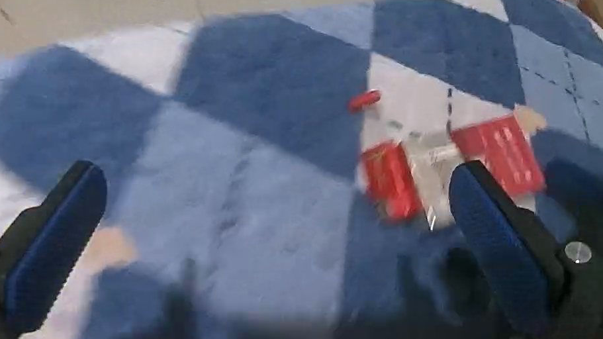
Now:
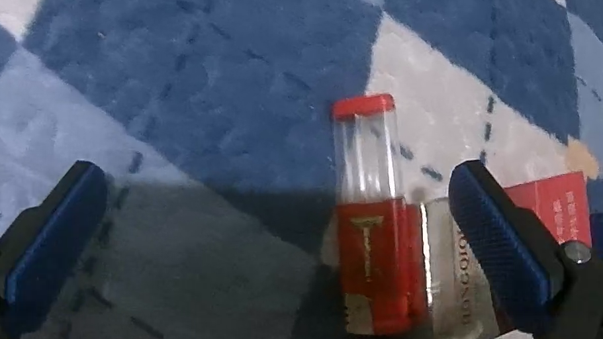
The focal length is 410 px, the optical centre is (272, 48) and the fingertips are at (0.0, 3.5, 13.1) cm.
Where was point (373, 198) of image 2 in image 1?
[377, 145]
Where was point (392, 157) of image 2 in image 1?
[388, 128]
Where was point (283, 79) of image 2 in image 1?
[319, 95]
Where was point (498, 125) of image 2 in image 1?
[457, 104]
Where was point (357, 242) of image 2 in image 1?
[373, 170]
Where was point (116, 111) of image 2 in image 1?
[233, 124]
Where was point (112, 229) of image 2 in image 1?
[240, 184]
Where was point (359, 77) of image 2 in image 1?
[362, 89]
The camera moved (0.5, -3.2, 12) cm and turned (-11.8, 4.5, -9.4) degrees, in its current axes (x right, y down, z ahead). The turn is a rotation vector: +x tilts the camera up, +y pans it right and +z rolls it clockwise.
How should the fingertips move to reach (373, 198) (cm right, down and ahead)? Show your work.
Same point in image 1: (377, 145)
Lens distortion: significant, but it mostly cancels in the depth
Corrected for the turn = (377, 145) rotated by (11.8, -4.5, 9.4) degrees = (331, 71)
Parallax in y = 71 − 198 = -127 px
Pixels from centre = 71 − 48 = 23 px
Depth = (focal length × move down − pixels from centre × move ahead) ÷ parallax = (410 × (-3.2) − 23 × 12) ÷ (-127) = (-1312 − 276) ÷ (-127) = -1588 ÷ (-127) = 12.5 cm
Right of the camera ≈ 3.3 cm
Down from the camera ≈ 4.9 cm
From the fingertips = (right, down, depth) − fingertips = (3.3, 4.9, 12.5) − (0.0, 3.5, 13.1) = (3.3, 1.4, -0.6) cm
Is that point where the fingertips would close? maybe
